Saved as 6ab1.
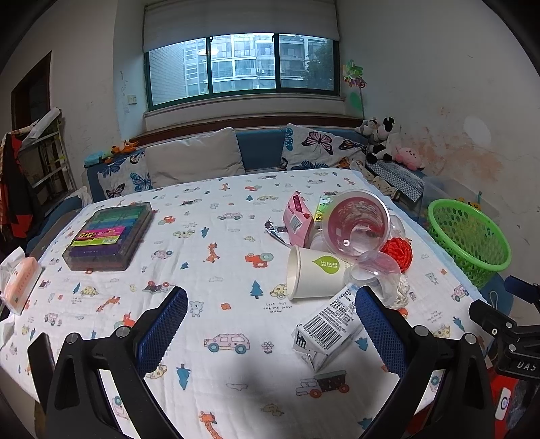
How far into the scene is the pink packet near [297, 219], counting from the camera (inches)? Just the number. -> 12.8
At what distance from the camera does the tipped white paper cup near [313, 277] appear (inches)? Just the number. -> 8.9
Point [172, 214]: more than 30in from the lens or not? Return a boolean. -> False
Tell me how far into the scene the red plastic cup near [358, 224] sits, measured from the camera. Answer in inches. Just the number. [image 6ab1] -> 10.4
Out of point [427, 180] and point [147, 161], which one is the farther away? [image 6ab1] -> point [147, 161]
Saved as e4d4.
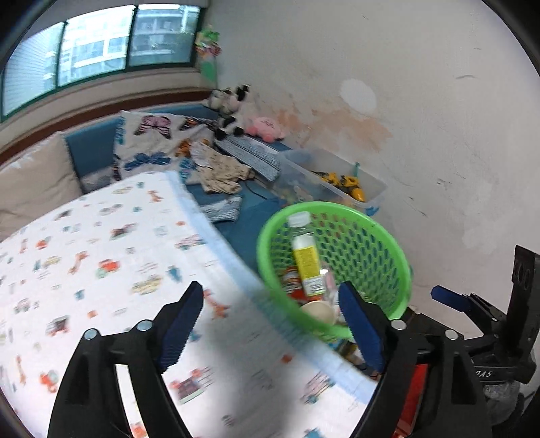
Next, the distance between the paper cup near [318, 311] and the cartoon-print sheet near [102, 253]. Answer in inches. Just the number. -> 15.5
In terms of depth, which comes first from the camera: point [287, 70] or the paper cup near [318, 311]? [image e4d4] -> paper cup near [318, 311]
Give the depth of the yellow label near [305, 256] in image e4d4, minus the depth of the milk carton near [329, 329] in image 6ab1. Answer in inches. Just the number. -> 7.3
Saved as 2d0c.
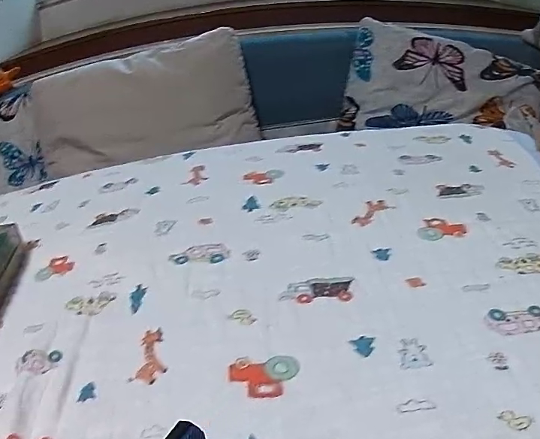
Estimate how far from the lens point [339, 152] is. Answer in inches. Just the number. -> 22.5
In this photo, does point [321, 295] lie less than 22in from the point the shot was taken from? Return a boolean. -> True
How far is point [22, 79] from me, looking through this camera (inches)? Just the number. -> 55.9
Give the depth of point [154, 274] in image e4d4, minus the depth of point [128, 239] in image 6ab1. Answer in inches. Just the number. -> -3.2
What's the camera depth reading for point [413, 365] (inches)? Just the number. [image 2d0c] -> 10.6
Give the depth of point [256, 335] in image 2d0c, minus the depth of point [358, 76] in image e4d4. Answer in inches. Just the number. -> -14.4
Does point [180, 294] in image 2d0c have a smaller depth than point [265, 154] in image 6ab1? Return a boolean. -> True
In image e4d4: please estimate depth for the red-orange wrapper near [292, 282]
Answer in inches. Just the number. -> 16.4
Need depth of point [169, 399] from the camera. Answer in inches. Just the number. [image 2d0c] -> 10.8
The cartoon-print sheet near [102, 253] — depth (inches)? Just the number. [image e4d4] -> 10.4
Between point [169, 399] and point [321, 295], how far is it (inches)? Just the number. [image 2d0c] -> 5.3
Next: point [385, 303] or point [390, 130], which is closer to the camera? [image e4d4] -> point [385, 303]
